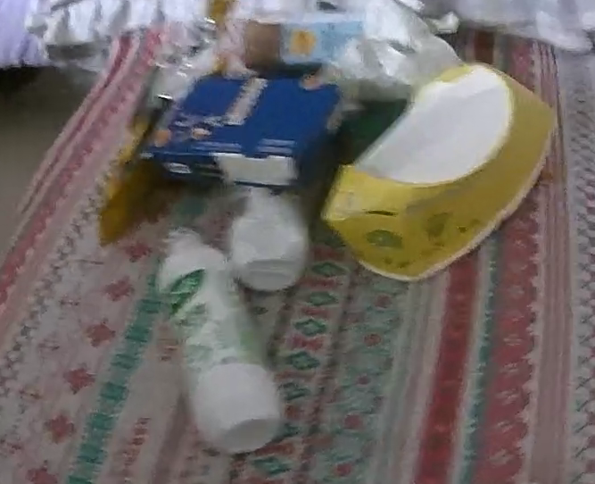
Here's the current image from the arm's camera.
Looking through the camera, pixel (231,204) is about 12.8 inches away.
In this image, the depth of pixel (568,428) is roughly 7.9 inches.
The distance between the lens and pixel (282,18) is 14.0 inches.
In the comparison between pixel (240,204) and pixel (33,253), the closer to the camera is pixel (240,204).
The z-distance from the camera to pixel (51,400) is 10.4 inches.
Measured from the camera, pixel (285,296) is 10.8 inches away.
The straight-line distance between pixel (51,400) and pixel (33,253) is 4.6 inches.
